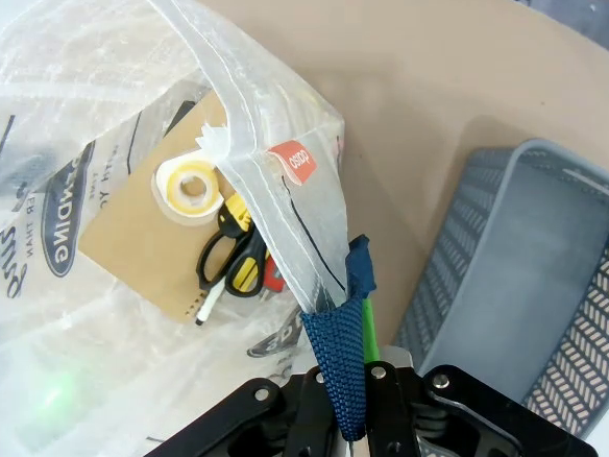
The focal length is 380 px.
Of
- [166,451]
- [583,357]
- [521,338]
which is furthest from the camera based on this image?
[521,338]

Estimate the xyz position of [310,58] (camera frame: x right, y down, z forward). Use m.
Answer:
(0.005, -0.165, 0.343)

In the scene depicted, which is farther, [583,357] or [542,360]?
[542,360]

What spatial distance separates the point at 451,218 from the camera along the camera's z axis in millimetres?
334

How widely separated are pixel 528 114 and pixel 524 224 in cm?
11.7

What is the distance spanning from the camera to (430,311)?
29.1 centimetres

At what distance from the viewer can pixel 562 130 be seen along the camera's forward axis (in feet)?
1.066

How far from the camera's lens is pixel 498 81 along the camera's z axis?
32.4cm

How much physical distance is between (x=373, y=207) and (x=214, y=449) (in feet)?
1.037

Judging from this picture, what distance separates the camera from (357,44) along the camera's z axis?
1.096 ft

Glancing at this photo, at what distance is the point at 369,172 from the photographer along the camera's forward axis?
364 millimetres

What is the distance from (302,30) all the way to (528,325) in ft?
1.337

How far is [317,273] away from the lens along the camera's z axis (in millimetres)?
110

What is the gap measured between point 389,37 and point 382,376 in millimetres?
328

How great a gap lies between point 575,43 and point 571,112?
0.260ft

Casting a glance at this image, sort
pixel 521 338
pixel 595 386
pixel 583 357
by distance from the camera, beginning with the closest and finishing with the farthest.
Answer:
pixel 595 386 < pixel 583 357 < pixel 521 338

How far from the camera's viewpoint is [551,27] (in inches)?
11.73

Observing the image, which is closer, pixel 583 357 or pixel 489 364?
pixel 583 357

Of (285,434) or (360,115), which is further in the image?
(360,115)

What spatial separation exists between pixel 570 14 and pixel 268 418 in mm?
1647

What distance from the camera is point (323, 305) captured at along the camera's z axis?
0.109m

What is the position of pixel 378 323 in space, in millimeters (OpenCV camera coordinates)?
(81, 105, 401)

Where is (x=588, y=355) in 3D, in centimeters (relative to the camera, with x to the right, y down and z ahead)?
(31.1, 13.9, 31.4)
